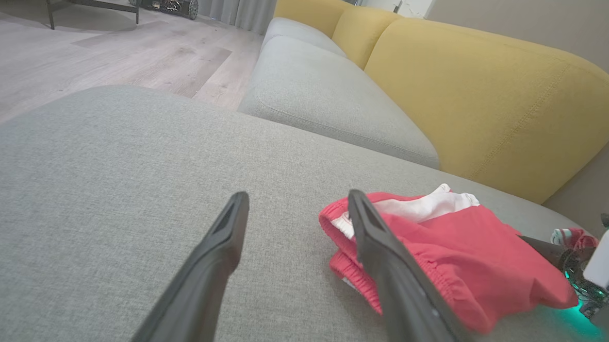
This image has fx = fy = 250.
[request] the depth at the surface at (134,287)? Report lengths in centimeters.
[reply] 15.2 cm
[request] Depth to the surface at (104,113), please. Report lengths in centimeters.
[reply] 29.4 cm
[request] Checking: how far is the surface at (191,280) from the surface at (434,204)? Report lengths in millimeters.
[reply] 286 mm
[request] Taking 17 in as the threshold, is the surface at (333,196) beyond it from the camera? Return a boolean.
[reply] False
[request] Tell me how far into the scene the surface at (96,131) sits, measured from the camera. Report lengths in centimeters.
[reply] 26.0 cm
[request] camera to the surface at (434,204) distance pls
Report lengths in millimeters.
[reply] 288 mm
